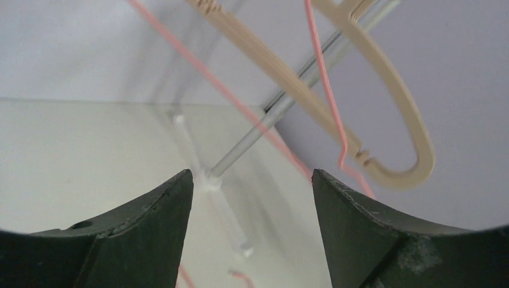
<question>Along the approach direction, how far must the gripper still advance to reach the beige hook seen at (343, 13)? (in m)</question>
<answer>0.212m</answer>
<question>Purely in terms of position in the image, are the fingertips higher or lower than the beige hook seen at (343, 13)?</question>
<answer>Lower</answer>
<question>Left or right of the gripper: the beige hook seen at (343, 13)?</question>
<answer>Right</answer>
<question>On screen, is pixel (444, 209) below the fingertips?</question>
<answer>Yes</answer>
